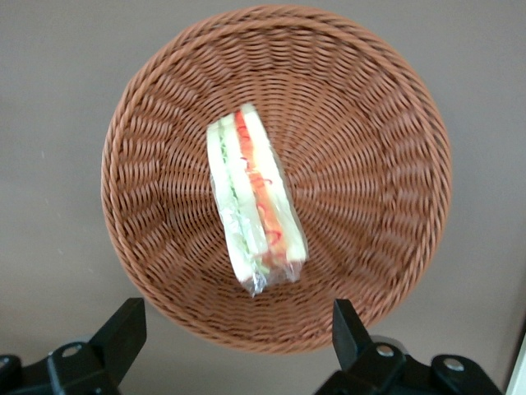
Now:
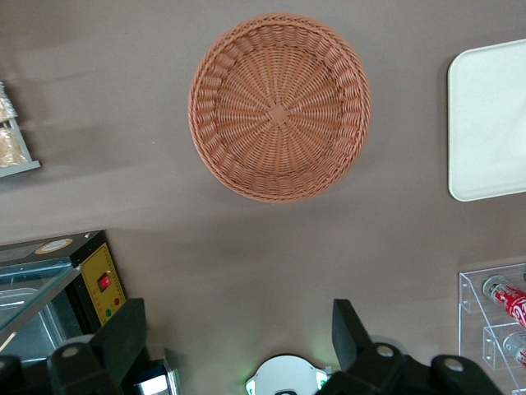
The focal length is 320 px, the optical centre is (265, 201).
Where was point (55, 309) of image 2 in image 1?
out of view
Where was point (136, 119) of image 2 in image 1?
[25, 105]
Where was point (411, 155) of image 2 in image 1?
[462, 328]
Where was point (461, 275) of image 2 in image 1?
out of view
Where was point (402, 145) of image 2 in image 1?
[453, 308]
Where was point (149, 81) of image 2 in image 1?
[73, 52]
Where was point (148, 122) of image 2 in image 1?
[46, 118]
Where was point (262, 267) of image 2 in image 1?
out of view
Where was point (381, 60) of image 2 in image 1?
[466, 166]
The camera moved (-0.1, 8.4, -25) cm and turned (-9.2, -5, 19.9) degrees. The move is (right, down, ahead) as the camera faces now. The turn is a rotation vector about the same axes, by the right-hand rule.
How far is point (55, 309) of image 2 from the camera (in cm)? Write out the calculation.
Match in image 1: out of view, so can't triangulate
Depth by eye: about 52.2 cm
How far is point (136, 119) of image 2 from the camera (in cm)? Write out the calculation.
Match in image 1: (25, 105)
Lens distortion: small
With the camera's turn undone = (25, 105) rotated by (9.2, 5, -19.9) degrees = (31, 138)
Disparity in x = 31 - 136 = -105 px
Pixels from centre = 31 - 265 = -234 px
Depth = (focal length * move right - pixels from centre * move ahead) / disparity = (320 * (-0.1) - (-234) * (-25)) / (-105) = (-32 - 5850) / (-105) = -5882 / (-105) = 56.0 cm
